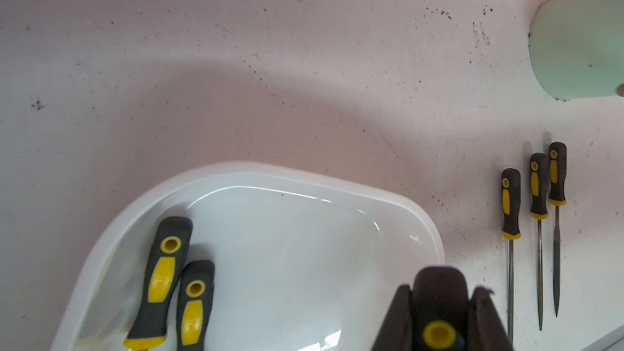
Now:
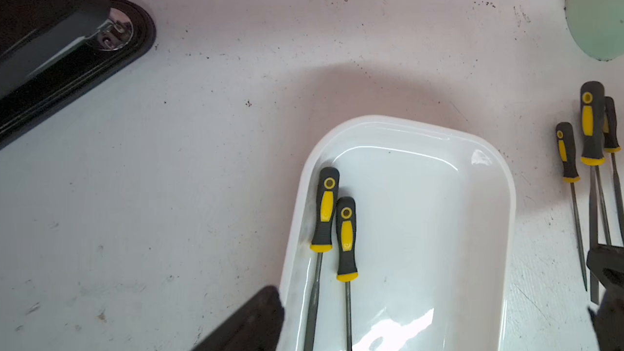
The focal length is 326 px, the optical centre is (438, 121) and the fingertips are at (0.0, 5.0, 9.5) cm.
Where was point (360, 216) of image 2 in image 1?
[221, 287]
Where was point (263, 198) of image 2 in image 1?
[46, 261]
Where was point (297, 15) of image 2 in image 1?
out of view
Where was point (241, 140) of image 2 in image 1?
[11, 165]
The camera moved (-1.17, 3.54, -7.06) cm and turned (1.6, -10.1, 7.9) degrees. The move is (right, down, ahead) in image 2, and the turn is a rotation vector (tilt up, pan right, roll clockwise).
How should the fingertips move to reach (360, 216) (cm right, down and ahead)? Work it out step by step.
Same point in image 1: (221, 287)
Lens distortion: small
With the camera's turn undone = (221, 287) rotated by (-1.6, 10.1, -7.9) degrees = (316, 306)
Disparity in y = 306 − 216 = 90 px
Pixels from centre = 306 − 121 = 185 px
Depth = (focal length × move down − pixels from centre × move ahead) / disparity = (326 × 3.54 − 185 × (-7.06)) / 90 = (1154.04 − (-1306.1)) / 90 = 2460.14 / 90 = 27.3 cm
Right of the camera ≈ -6.5 cm
Down from the camera ≈ 7.4 cm
From the fingertips = (right, down, depth) − fingertips = (-6.5, 7.4, 27.3) − (0.0, 5.0, 9.5) = (-6.5, 2.4, 17.8) cm
Between the fingers? no
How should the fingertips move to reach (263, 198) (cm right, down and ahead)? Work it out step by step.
Same point in image 1: (46, 261)
Lens distortion: small
With the camera's turn undone = (46, 261) rotated by (-1.6, 10.1, -7.9) degrees = (178, 290)
Disparity in y = 290 − 198 = 92 px
Pixels from centre = 290 − 121 = 169 px
Depth = (focal length × move down − pixels from centre × move ahead) / disparity = (326 × 3.54 − 169 × (-7.06)) / 92 = (1154.04 − (-1193.14)) / 92 = 2347.18 / 92 = 25.5 cm
Right of the camera ≈ -13.7 cm
Down from the camera ≈ 5.6 cm
From the fingertips = (right, down, depth) − fingertips = (-13.7, 5.6, 25.5) − (0.0, 5.0, 9.5) = (-13.7, 0.6, 16.0) cm
Between the fingers? no
